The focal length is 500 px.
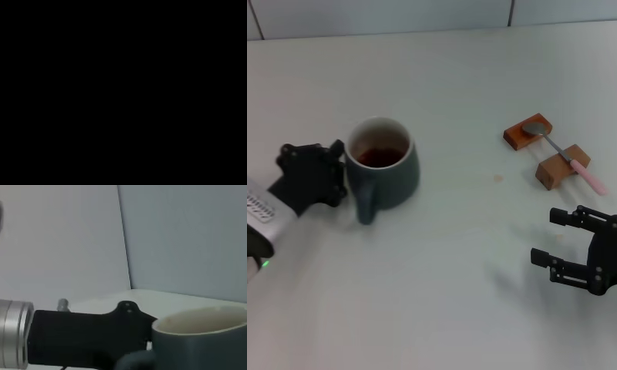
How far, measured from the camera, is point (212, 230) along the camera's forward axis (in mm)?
776

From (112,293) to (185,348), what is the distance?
63.8cm

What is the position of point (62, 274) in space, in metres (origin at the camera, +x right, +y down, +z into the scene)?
(-0.110, -0.005, 0.920)

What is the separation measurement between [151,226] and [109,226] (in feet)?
0.32

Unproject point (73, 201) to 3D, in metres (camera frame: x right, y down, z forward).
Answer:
(-0.088, -0.135, 0.921)

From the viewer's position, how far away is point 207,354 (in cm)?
34.4

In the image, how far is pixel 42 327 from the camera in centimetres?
41.3

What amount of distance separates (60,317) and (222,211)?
402mm

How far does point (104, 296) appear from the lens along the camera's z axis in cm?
97.4

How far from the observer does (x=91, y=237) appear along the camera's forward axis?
3.111 ft

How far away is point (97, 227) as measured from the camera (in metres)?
0.95

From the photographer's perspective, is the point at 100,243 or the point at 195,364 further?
the point at 100,243

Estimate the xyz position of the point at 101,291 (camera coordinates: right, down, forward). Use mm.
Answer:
(-42, 28, 971)

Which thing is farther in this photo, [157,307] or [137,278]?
[137,278]

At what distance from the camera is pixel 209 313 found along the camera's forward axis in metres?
0.41

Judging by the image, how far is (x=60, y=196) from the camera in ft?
2.97

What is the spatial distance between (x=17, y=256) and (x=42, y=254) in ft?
0.14

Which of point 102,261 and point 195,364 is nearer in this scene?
point 195,364

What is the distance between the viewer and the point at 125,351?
0.41 meters

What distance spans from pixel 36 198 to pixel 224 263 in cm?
34.0

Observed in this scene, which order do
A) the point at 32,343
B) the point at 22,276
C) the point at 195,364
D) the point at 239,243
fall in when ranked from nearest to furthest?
the point at 195,364
the point at 32,343
the point at 239,243
the point at 22,276

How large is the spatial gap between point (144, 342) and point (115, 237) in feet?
1.90

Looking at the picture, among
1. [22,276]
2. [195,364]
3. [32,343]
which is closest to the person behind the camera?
[195,364]
